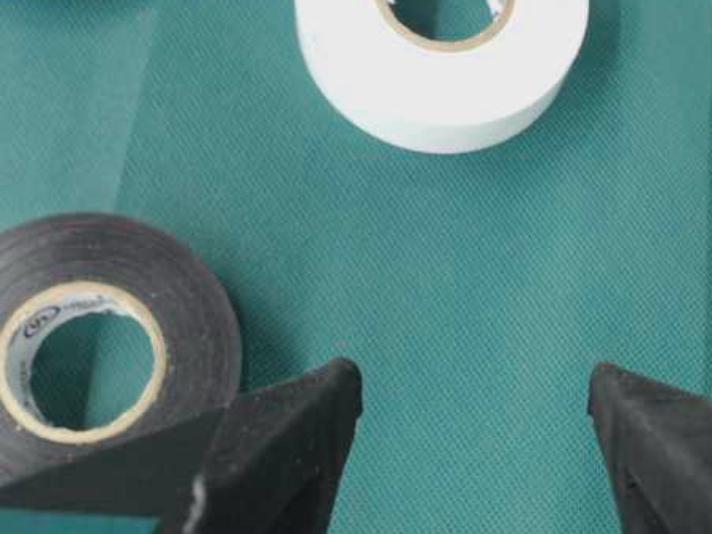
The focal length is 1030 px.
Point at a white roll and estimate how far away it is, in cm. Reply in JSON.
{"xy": [427, 95], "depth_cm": 25.2}
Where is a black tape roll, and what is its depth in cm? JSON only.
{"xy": [68, 266], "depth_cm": 23.2}
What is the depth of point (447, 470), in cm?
25.4
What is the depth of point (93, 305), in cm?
24.4
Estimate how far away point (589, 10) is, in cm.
28.6
